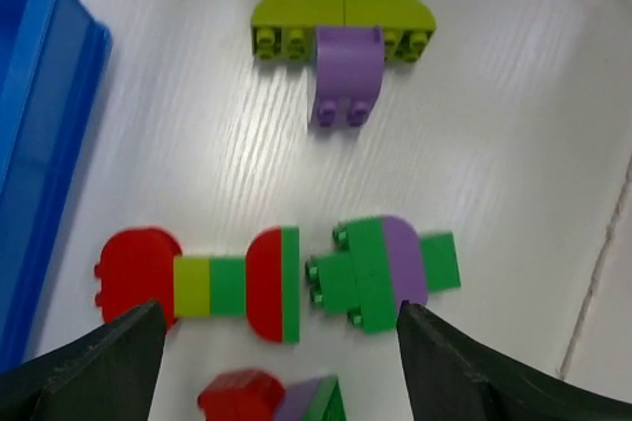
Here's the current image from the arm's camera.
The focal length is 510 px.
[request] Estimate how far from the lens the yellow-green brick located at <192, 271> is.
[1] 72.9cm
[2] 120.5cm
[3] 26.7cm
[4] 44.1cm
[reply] [3] 26.7cm
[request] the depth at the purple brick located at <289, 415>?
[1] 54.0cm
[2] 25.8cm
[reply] [2] 25.8cm
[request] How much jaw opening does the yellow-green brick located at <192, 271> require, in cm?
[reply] 1.8cm
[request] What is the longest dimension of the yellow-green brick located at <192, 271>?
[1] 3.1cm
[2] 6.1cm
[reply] [1] 3.1cm
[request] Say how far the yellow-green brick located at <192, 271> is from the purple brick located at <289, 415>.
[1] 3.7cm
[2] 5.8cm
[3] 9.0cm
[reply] [3] 9.0cm
